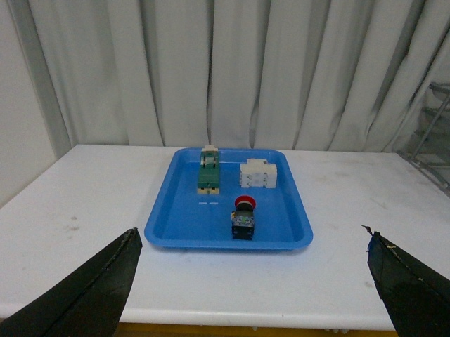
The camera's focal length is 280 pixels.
Input: Is the button at [242, 217] at a distance of less than 0.6m from the tips of the gripper fingers?
Output: yep
